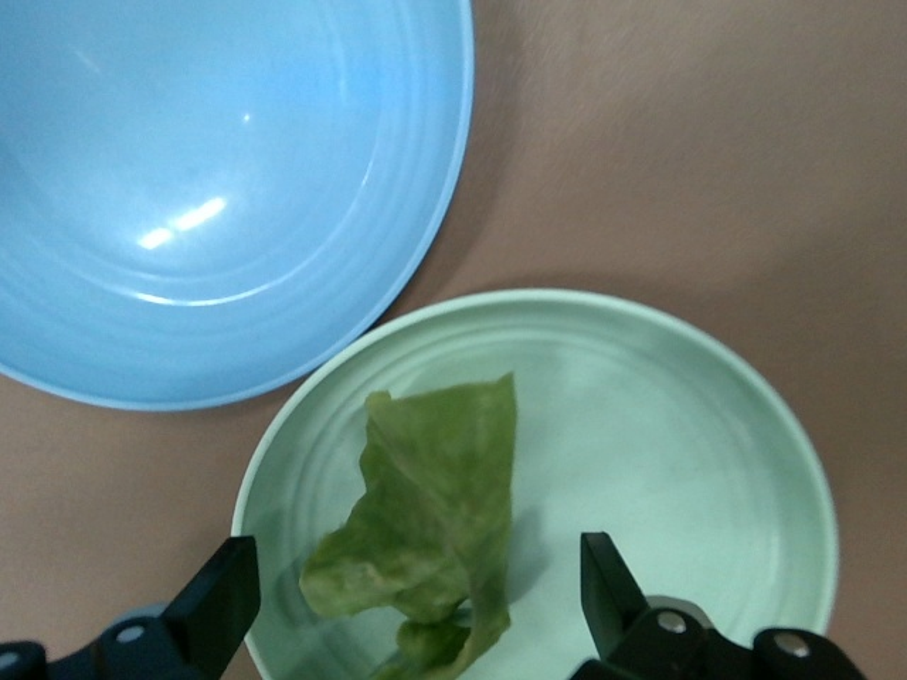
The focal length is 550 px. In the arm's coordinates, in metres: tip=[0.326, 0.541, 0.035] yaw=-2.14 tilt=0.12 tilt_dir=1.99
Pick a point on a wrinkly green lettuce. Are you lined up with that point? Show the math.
Wrinkly green lettuce: at (425, 526)
Spot straight below the gripper: (422, 534)
Gap right in the picture ≈ 0.002 m
Gap up in the picture ≈ 0.002 m
Picture right, in the arm's axes = (cos(yaw), sin(yaw)) = (cos(-2.14), sin(-2.14)) = (-0.539, -0.842)
Picture up, in the arm's axes = (-sin(yaw), cos(yaw)) = (0.842, -0.539)
Move = gap right * picture right + gap up * picture up = 0.002 * (-0.539, -0.842) + 0.002 * (0.842, -0.539) = (0.001, -0.003) m
New position = tip + move = (0.326, 0.541) + (0.001, -0.003) = (0.327, 0.538) m
Distance to move = sqrt(0.001^2 + (-0.003)^2) = 0.003 m
Lined up (within 0.02 m)? 0.003 < 0.02, so yes
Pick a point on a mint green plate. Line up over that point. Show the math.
Mint green plate: at (680, 454)
Spot straight below the gripper: (422, 534)
Gap right in the picture ≈ 0.085 m
Gap up in the picture ≈ 0.017 m
Picture right, in the arm's axes = (cos(yaw), sin(yaw)) = (cos(-2.14), sin(-2.14)) = (-0.539, -0.842)
Picture up, in the arm's axes = (-sin(yaw), cos(yaw)) = (0.842, -0.539)
Move = gap right * picture right + gap up * picture up = 0.085 * (-0.539, -0.842) + 0.017 * (0.842, -0.539) = (-0.032, -0.081) m
New position = tip + move = (0.326, 0.541) + (-0.032, -0.081) = (0.294, 0.460) m
Distance to move = sqrt((-0.032)^2 + (-0.081)^2) = 0.087 m
Lined up before the move (within 0.02 m)? 0.087 >= 0.02, so no
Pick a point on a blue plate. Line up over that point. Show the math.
Blue plate: at (214, 169)
Spot straight below the gripper: (422, 534)
Gap right in the picture ≈ -0.067 m
Gap up in the picture ≈ 0.110 m
Picture right, in the arm's axes = (cos(yaw), sin(yaw)) = (cos(-2.14), sin(-2.14)) = (-0.539, -0.842)
Picture up, in the arm's axes = (-sin(yaw), cos(yaw)) = (0.842, -0.539)
Move = gap right * picture right + gap up * picture up = -0.067 * (-0.539, -0.842) + 0.110 * (0.842, -0.539) = (0.129, -0.003) m
New position = tip + move = (0.326, 0.541) + (0.129, -0.003) = (0.455, 0.538) m
Distance to move = sqrt(0.129^2 + (-0.003)^2) = 0.129 m
Lined up before the move (within 0.02 m)? 0.129 >= 0.02, so no
